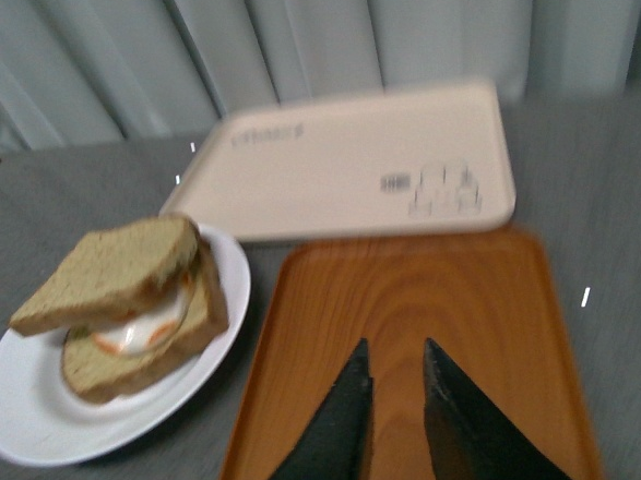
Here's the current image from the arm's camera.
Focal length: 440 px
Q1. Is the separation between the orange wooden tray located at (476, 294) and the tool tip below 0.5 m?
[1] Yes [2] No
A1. [1] Yes

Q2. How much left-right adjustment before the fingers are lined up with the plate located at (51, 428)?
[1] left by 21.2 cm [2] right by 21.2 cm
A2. [1] left by 21.2 cm

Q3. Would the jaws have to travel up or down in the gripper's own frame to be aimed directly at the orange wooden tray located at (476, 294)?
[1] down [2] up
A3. [1] down

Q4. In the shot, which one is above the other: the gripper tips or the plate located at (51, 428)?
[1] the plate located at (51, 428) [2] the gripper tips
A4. [2] the gripper tips

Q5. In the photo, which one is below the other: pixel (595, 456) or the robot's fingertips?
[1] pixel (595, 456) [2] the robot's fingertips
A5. [1] pixel (595, 456)

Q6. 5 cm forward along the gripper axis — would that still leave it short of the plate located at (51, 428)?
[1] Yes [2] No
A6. [1] Yes

